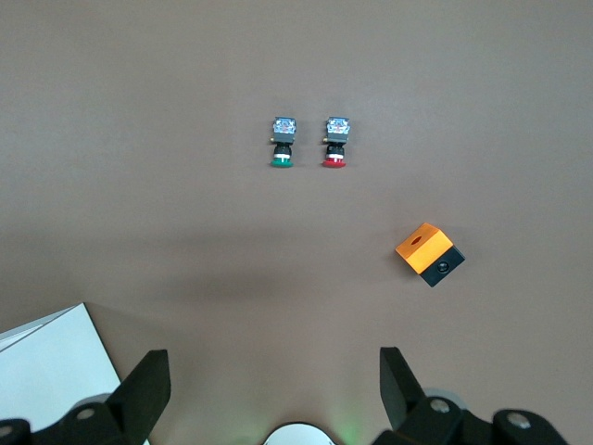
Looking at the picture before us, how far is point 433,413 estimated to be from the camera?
10.1 centimetres

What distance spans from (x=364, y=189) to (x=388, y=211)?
0.192 ft

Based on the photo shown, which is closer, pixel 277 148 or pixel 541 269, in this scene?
pixel 277 148

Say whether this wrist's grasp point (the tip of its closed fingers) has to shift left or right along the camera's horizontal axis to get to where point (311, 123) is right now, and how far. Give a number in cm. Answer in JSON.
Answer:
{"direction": "right", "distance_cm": 3.3}

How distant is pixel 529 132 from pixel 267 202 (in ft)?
1.518

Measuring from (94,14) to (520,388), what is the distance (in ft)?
3.346

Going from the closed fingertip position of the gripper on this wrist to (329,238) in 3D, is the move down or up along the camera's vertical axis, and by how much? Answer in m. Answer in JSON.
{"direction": "up", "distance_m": 0.033}

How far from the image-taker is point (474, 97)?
1.952 ft

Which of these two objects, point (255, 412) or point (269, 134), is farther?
point (255, 412)

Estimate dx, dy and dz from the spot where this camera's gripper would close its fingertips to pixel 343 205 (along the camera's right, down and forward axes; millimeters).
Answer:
(89, -92, 469)

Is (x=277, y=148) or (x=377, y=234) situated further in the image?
(x=377, y=234)

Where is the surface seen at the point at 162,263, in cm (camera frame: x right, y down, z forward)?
(-25.1, 7.3, 66.0)

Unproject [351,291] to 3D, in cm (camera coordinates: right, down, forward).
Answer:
(9.7, 12.4, 65.9)

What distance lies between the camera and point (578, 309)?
0.653 meters

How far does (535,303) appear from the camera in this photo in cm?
65.3

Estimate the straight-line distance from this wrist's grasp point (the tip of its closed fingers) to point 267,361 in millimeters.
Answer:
565

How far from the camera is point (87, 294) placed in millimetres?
674

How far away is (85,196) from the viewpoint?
0.643 m

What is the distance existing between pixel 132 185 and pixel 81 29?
270mm

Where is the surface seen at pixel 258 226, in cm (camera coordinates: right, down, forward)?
(-7.3, 0.5, 64.4)

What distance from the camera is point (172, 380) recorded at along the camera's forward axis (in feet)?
2.300

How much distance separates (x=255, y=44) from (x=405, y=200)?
366mm

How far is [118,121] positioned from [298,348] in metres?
0.523

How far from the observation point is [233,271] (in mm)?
659

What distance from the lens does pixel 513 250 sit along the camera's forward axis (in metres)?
0.638
